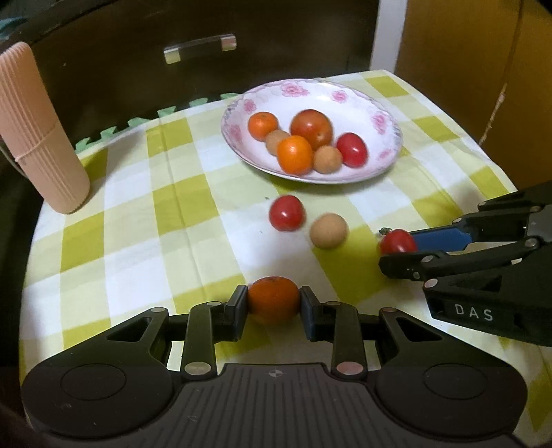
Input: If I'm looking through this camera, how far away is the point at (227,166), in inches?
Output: Roughly 9.9 inches.
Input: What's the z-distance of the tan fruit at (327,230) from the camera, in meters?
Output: Roughly 0.188 meters.
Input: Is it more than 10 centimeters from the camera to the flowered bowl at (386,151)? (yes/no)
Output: Yes.
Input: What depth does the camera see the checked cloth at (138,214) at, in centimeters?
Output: Roughly 21.8 centimeters.
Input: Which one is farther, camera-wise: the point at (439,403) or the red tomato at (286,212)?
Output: The red tomato at (286,212).
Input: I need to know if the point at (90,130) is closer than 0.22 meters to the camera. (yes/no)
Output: No.
